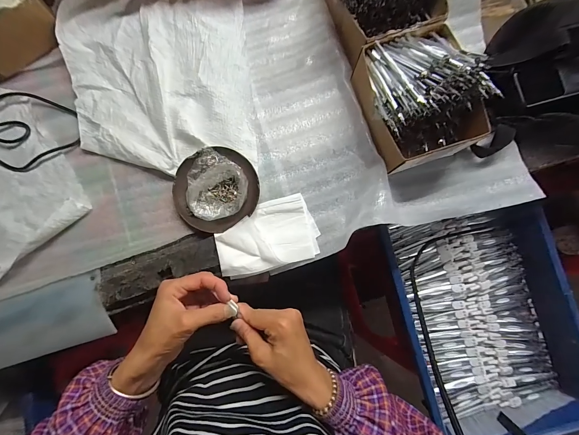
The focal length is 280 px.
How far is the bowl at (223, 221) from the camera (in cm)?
38.3
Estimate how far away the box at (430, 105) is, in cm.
36.7
